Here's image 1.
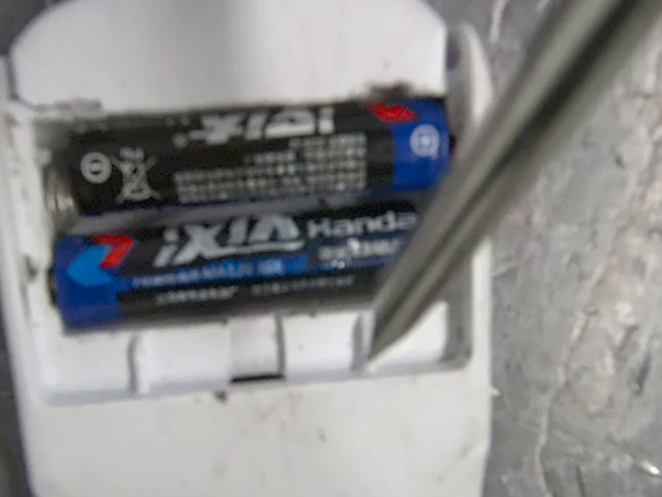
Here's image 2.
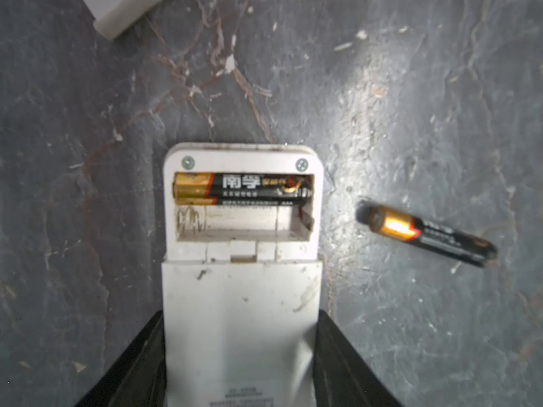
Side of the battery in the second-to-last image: left.
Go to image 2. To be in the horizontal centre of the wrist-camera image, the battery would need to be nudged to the left.
